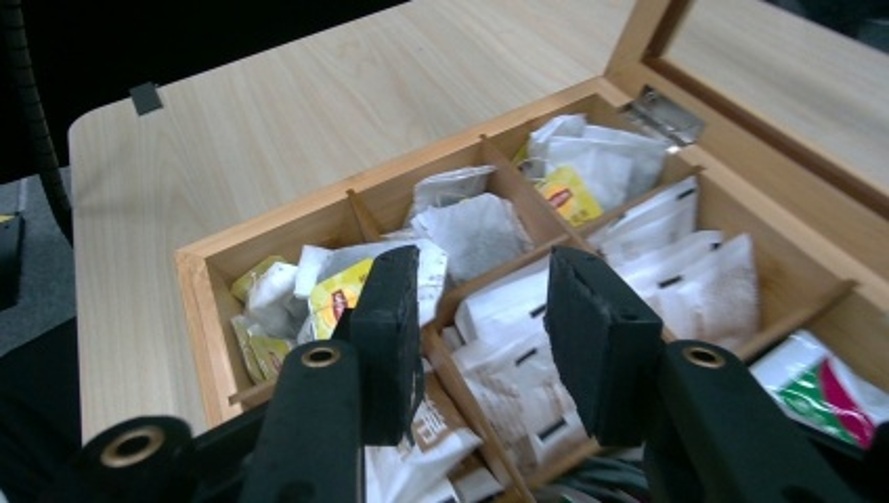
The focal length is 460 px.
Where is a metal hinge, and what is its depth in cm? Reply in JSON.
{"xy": [665, 120], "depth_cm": 21.7}
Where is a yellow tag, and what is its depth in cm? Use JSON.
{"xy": [334, 294], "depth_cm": 16.7}
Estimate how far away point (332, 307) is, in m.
0.165
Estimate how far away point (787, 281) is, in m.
0.177
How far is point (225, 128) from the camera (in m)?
0.364
